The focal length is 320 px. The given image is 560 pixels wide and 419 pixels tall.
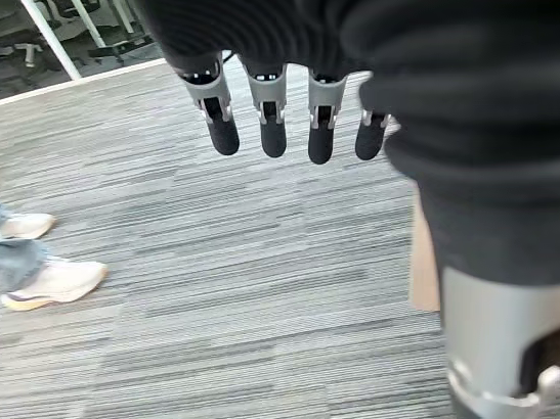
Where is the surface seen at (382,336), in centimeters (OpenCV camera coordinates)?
(16.3, 20.4, 50.1)

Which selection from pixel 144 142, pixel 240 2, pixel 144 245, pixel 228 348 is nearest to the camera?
pixel 240 2

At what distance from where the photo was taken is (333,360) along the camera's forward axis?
0.49m

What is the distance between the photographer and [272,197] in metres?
0.87

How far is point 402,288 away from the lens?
0.56 metres

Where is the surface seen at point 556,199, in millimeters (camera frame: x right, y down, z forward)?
(44, -2, 51)

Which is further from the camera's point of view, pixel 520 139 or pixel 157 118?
pixel 157 118

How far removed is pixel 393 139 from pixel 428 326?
51.8cm

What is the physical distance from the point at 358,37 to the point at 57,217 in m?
1.17

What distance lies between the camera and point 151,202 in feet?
3.15

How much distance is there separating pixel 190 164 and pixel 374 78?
3.512ft

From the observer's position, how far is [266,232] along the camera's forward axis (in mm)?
771

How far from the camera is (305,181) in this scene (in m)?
0.89

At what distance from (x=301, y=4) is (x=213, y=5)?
0.02 metres

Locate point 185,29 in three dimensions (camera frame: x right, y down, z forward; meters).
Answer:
(-0.022, -0.043, 0.078)

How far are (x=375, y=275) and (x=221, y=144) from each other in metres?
0.51

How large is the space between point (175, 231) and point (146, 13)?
2.675 feet

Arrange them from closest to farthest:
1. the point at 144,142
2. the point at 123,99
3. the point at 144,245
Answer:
the point at 144,245 → the point at 144,142 → the point at 123,99

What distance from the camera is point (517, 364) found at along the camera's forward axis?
6.2 centimetres

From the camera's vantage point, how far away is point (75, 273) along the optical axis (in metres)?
0.73

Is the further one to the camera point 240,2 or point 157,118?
point 157,118

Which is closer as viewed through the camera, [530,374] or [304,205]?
[530,374]

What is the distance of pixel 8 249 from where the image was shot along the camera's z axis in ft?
2.36
